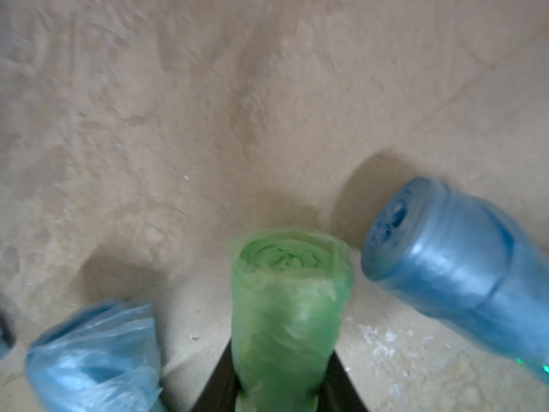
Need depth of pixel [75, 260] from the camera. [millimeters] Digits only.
124
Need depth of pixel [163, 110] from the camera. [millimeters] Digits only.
101
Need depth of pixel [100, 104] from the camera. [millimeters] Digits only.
105
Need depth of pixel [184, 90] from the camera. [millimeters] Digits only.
98
